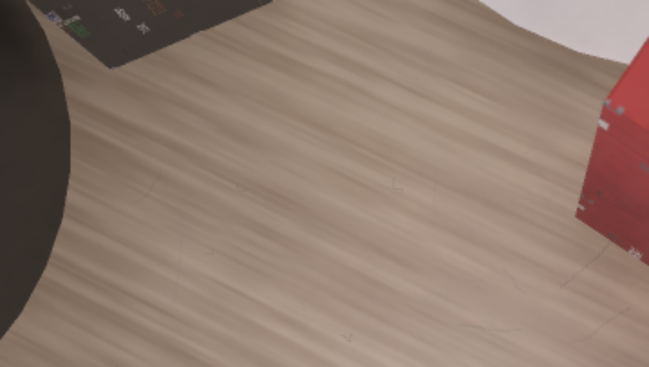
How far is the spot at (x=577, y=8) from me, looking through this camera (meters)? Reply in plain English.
The depth of the spot at (x=577, y=8) is 0.430 metres.
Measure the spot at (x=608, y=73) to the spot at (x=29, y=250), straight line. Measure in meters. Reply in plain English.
The real-world distance between the spot at (x=608, y=73) and the spot at (x=29, y=250) is approximately 0.197 metres.
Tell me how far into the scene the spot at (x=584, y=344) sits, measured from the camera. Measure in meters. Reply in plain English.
From the viewpoint of this photo, the spot at (x=584, y=344) is 0.430 metres away.
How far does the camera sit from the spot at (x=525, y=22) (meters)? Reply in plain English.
The spot at (x=525, y=22) lies at roughly 0.427 metres from the camera.
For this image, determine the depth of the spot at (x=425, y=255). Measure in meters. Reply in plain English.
Measured from the camera, the spot at (x=425, y=255) is 0.442 metres away.
